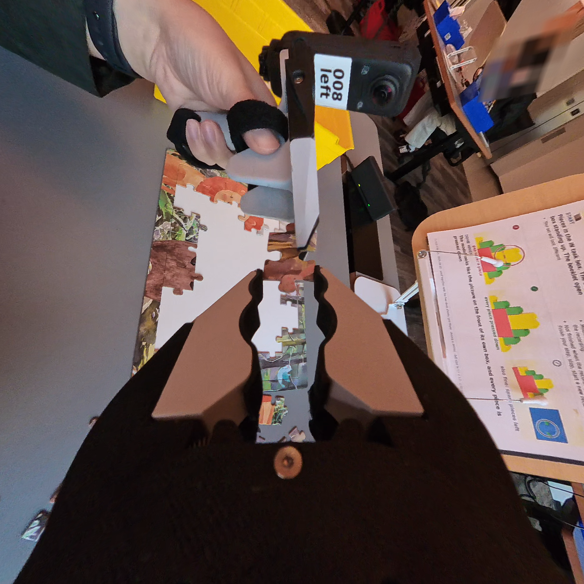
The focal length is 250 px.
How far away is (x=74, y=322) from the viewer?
0.215m

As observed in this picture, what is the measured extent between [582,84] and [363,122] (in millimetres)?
7262

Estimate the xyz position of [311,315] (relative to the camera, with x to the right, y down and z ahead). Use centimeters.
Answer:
(3.0, 3.7, 38.6)

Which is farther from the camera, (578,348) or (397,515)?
(578,348)

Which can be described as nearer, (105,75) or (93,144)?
(105,75)

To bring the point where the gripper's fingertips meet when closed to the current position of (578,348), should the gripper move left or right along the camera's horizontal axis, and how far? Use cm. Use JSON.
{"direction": "right", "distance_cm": 30.8}

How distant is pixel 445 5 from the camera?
190.0cm

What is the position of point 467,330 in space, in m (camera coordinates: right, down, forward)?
(0.227, 0.049, 0.317)

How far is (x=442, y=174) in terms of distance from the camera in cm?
360.1

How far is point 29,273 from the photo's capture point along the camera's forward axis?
20.6 centimetres

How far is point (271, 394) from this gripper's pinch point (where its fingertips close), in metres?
0.216

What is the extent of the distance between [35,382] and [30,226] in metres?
0.133

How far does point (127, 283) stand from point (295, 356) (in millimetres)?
222

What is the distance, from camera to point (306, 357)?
359 mm

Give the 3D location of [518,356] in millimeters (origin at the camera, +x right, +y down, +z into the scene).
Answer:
(265, 75, 287)

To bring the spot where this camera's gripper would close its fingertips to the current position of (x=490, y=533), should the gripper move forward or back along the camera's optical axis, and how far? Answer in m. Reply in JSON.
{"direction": "back", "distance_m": 0.112}

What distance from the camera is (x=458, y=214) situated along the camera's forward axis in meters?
0.370

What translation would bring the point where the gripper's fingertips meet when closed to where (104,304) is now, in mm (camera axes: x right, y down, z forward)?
(-176, 25, 78)

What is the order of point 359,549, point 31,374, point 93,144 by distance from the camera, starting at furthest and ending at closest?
1. point 93,144
2. point 31,374
3. point 359,549

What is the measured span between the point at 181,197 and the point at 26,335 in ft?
0.664

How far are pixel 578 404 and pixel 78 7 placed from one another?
21.71 inches

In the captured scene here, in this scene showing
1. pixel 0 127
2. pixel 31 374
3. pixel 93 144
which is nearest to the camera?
pixel 31 374

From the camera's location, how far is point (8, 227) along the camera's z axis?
206 mm

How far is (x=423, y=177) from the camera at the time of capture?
3.015m

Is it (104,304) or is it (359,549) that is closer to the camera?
(359,549)

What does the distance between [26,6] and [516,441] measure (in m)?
0.574

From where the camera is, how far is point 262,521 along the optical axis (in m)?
0.043
